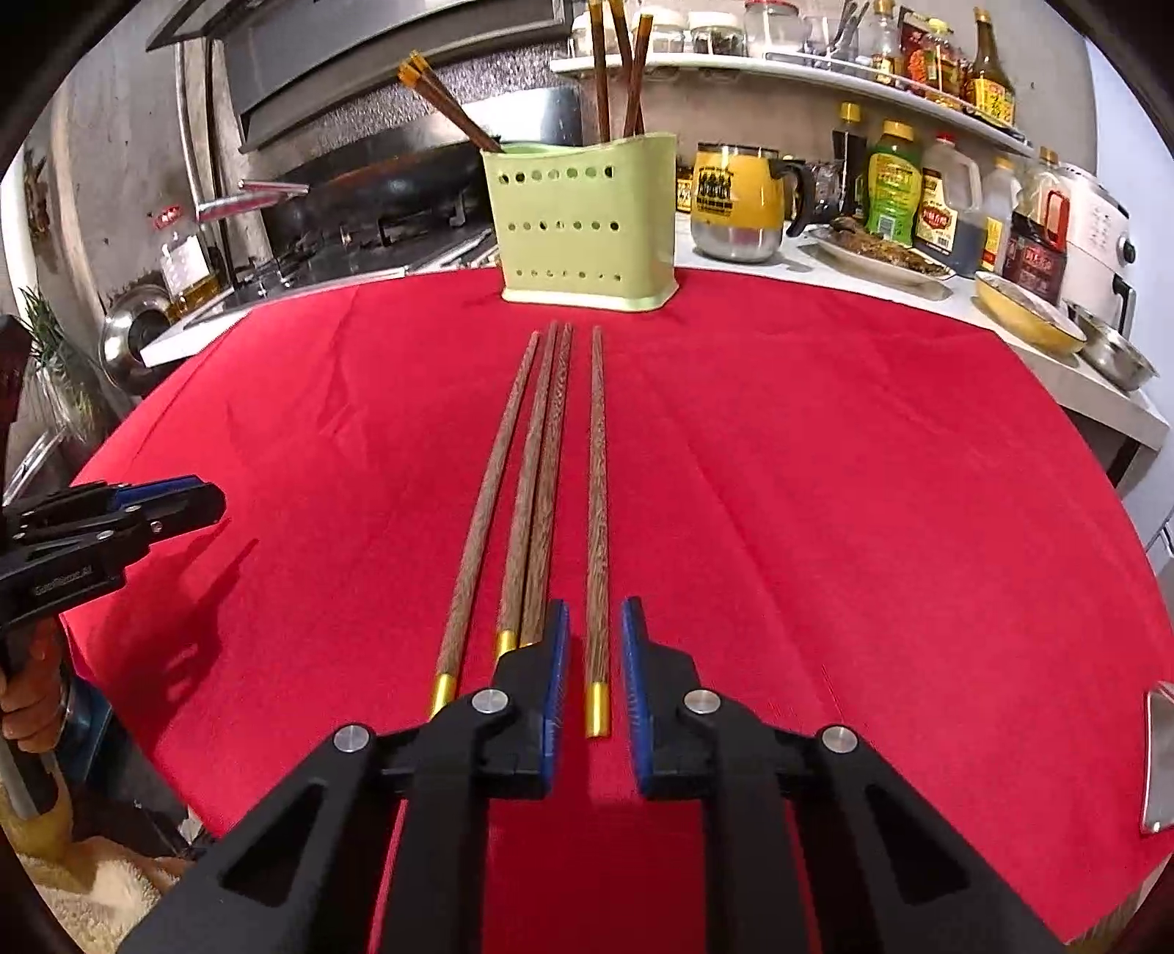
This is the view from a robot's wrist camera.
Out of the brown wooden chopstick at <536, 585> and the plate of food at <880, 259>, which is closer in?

the brown wooden chopstick

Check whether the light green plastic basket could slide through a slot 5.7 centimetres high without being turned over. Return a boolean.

false

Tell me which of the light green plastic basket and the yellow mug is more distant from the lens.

the yellow mug

